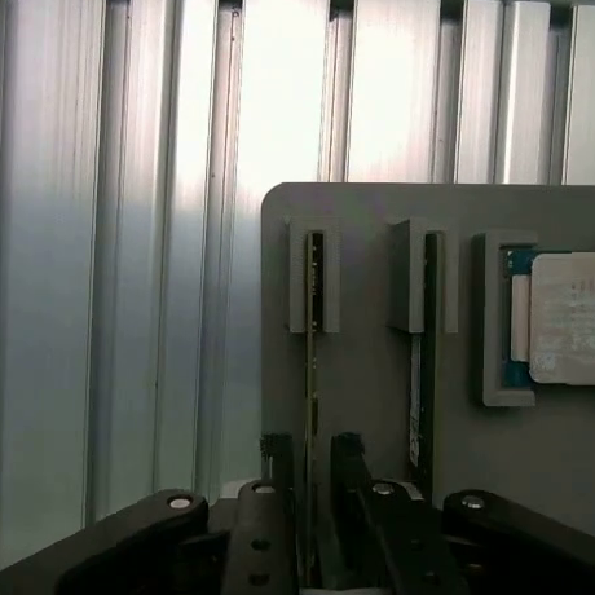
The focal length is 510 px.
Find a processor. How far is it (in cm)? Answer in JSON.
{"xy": [586, 320], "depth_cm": 16.5}
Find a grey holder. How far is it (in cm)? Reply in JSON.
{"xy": [554, 474], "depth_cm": 17.8}
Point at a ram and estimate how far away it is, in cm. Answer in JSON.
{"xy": [314, 311], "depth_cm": 15.7}
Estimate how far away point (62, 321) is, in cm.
18.3
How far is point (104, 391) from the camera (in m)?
0.18
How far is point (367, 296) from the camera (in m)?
0.18
